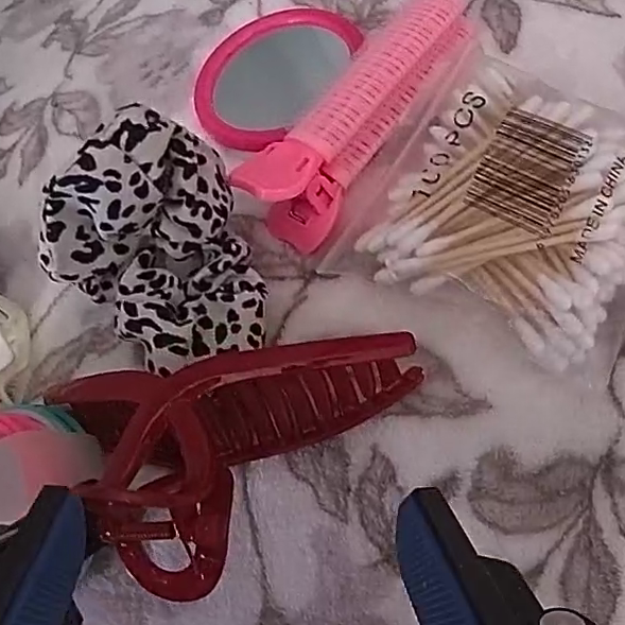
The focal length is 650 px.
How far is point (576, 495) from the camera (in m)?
0.147
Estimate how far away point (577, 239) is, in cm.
14.7
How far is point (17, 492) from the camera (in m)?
0.183
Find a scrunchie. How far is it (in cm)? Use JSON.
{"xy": [136, 216], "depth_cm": 17.7}
